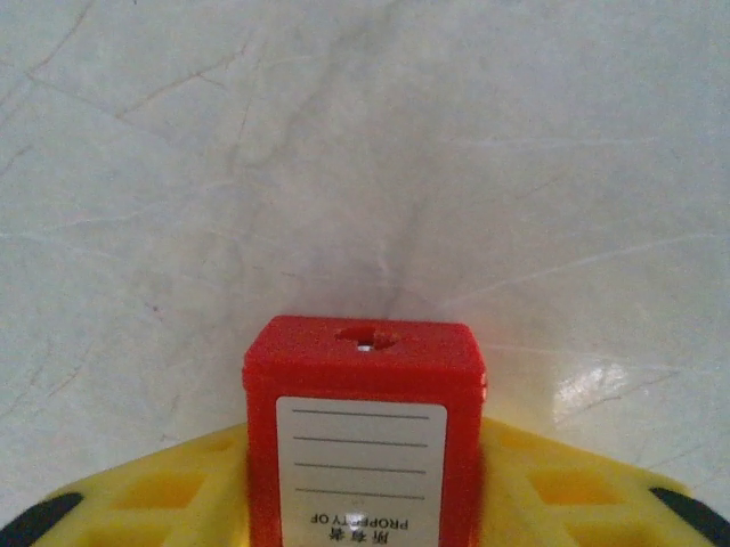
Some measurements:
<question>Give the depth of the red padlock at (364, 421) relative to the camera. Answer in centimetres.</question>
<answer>About 6.9 cm.</answer>
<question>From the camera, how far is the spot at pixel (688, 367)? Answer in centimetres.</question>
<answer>8.4 cm from the camera.</answer>
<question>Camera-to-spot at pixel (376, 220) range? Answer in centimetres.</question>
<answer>8.2 cm.</answer>
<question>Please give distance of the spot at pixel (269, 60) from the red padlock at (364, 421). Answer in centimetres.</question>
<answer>Straight line: 6.2 cm.</answer>
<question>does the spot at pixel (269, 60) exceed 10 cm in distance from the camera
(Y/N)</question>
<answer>N.</answer>
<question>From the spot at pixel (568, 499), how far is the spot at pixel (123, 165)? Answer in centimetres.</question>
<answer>Close to 9.6 cm.</answer>
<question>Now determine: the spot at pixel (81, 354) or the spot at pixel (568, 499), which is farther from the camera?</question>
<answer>The spot at pixel (81, 354) is further away.</answer>
